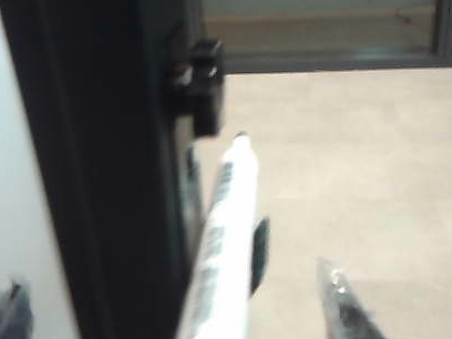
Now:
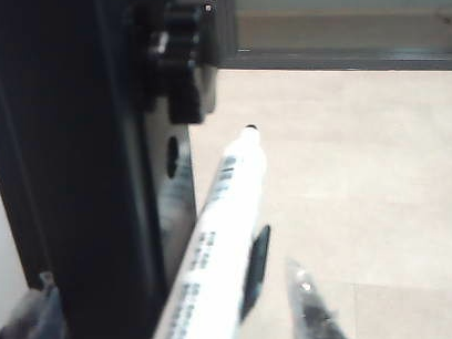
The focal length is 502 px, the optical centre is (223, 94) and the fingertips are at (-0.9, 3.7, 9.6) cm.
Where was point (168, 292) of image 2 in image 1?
[189, 276]
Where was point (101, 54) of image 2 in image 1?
[148, 86]
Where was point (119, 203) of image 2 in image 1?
[155, 202]
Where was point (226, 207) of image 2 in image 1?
[229, 205]
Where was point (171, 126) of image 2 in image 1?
[191, 140]
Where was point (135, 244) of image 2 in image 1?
[168, 234]
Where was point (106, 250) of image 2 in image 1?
[145, 241]
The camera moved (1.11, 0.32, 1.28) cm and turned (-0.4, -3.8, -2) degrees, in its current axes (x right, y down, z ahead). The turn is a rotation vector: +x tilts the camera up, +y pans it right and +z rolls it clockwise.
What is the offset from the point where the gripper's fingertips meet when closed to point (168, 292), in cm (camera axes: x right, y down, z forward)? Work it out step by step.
In image 1: (189, 276)
Lens distortion: small
Corrected for the turn = (189, 276) rotated by (0.4, 3.8, 2) degrees = (216, 271)
Disparity in x = 216 - 168 = 48 px
Pixels from centre = 216 - 223 = -7 px
Depth = (focal length * move right - pixels from centre * move ahead) / disparity = (502 * 1.11 - (-7) * 1.28) / 48 = (557.22 - (-8.96)) / 48 = 566.18 / 48 = 11.8 cm
Right of the camera = (x - centre x) * depth / focal length = (168 - 223) * 11.8 / 502 = -1.3 cm
Down from the camera = (y - centre y) * depth / focal length = (292 - 94) * 11.8 / 502 = 4.7 cm
From the fingertips = (right, down, depth) - fingertips = (-1.3, 4.7, 11.8) - (-0.9, 3.7, 9.6) = (-0.4, 1.0, 2.2) cm
Between the fingers? no
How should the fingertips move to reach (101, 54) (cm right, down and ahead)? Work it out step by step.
In image 1: (148, 86)
Lens distortion: small
Corrected for the turn = (148, 86) rotated by (0.4, 3.8, 2) degrees = (182, 81)
Disparity in x = 182 - 101 = 81 px
Pixels from centre = 182 - 223 = -41 px
Depth = (focal length * move right - pixels from centre * move ahead) / disparity = (502 * 1.11 - (-41) * 1.28) / 81 = (557.22 - (-52.48)) / 81 = 609.7 / 81 = 7.5 cm
Right of the camera = (x - centre x) * depth / focal length = (101 - 223) * 7.5 / 502 = -1.8 cm
Down from the camera = (y - centre y) * depth / focal length = (54 - 94) * 7.5 / 502 = -0.6 cm
From the fingertips = (right, down, depth) - fingertips = (-1.8, -0.6, 7.5) - (-0.9, 3.7, 9.6) = (-0.9, -4.3, -2.1) cm
Between the fingers? no
